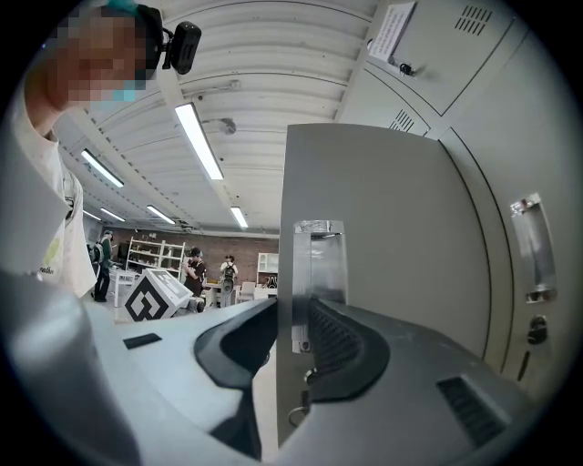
Query: What's the as-the-crow-flies distance from point (212,271) to the handle at (319,272) in metres? Number only.
Result: 5.33
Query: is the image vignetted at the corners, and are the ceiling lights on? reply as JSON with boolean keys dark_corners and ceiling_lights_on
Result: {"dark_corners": true, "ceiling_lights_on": true}
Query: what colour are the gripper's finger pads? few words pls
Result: black
Query: Which is further off, the handle at (319,272) or point (250,278)?
Result: point (250,278)
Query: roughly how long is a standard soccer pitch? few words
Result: about 105 metres
Query: Depth of point (294,238) from the viewer in metres? Number only.
Result: 0.12
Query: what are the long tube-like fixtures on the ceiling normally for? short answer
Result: lighting the room
